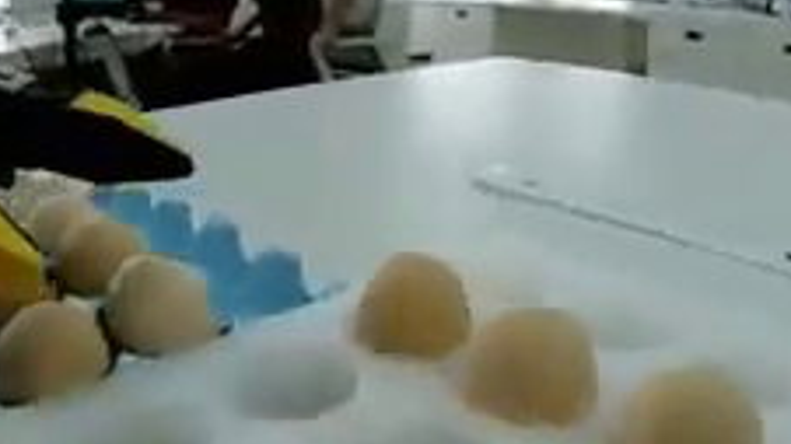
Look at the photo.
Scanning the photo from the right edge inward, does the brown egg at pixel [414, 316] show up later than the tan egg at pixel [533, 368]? Yes
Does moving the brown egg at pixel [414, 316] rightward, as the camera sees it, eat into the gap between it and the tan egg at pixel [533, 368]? Yes
